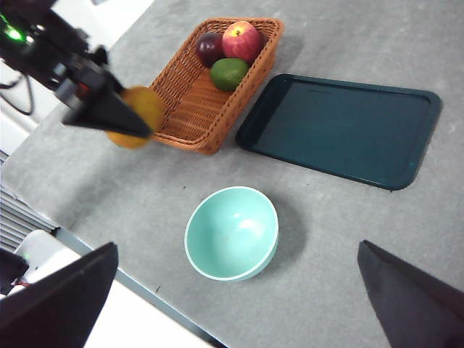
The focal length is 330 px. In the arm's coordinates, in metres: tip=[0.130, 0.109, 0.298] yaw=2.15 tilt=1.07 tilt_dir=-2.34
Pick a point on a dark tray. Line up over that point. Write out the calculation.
Dark tray: at (341, 127)
Spot straight below the gripper: below the picture
Gap right in the picture ≈ 0.058 m
Gap up in the picture ≈ 0.291 m
Picture right, in the arm's axes = (cos(yaw), sin(yaw)) = (cos(2.15), sin(2.15)) = (-0.547, 0.837)
Picture up, in the arm's axes = (-sin(yaw), cos(yaw)) = (-0.837, -0.547)
Move = gap right * picture right + gap up * picture up = 0.058 * (-0.547, 0.837) + 0.291 * (-0.837, -0.547) = (-0.275, -0.111) m
Goal = tip + move = (0.130, 0.109) + (-0.275, -0.111) = (-0.145, -0.002) m
Distance to move = sqrt((-0.275)^2 + (-0.111)^2) = 0.297 m
Lined up before moving (within 0.02 m)? 0.297 >= 0.02, so no
